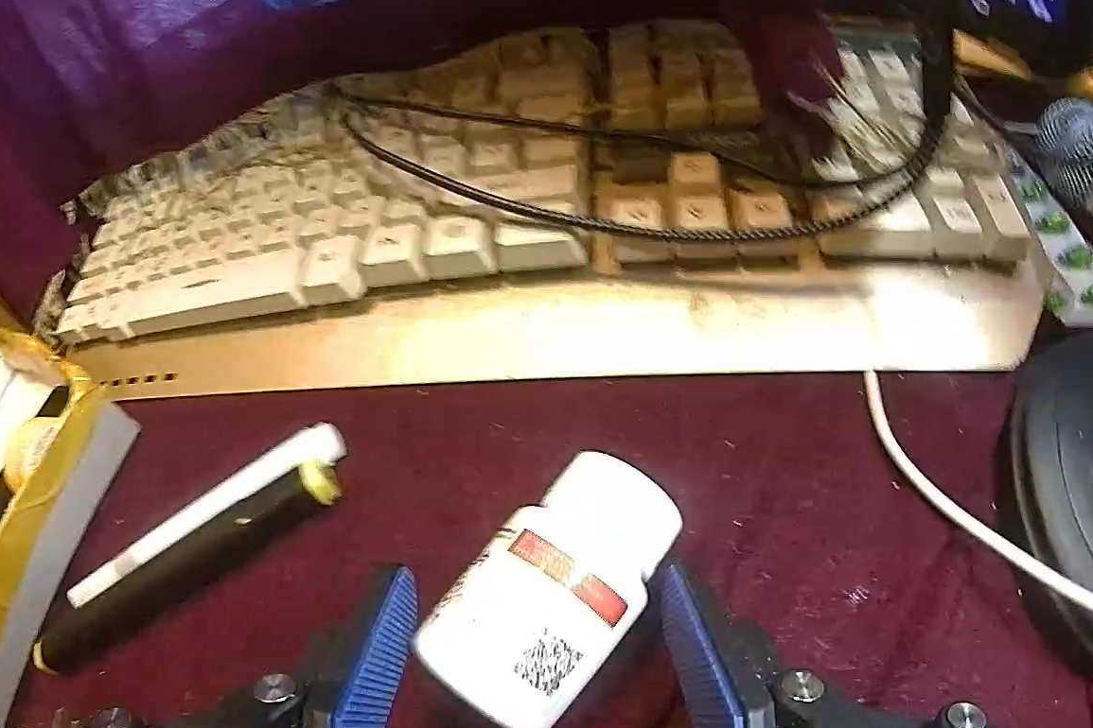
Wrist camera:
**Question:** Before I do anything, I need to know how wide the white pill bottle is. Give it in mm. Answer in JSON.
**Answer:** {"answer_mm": 33}

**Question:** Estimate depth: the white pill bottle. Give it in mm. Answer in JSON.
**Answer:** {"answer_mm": 104}

